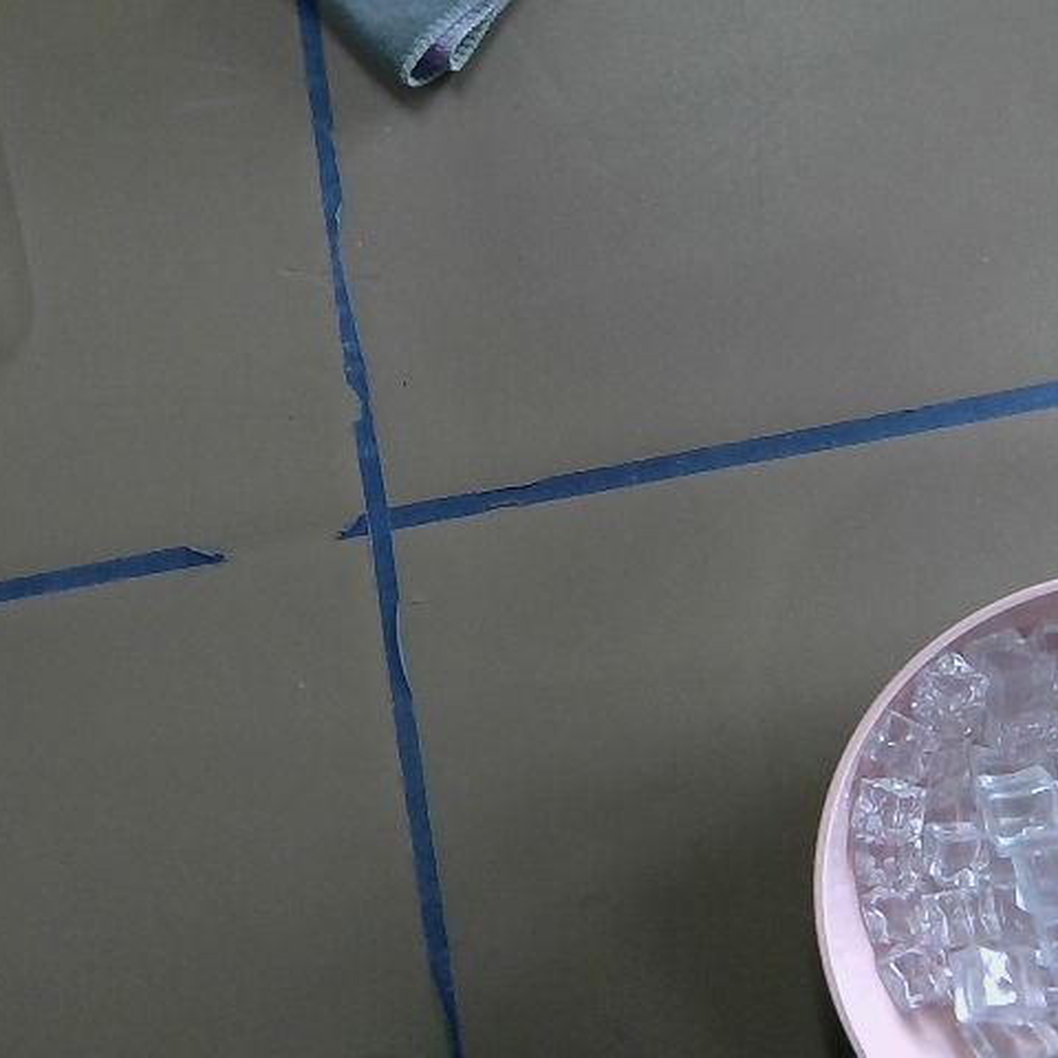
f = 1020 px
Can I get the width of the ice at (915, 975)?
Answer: 2.2cm
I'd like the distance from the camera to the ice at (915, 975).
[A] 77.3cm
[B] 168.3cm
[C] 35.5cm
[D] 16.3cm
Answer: [C]
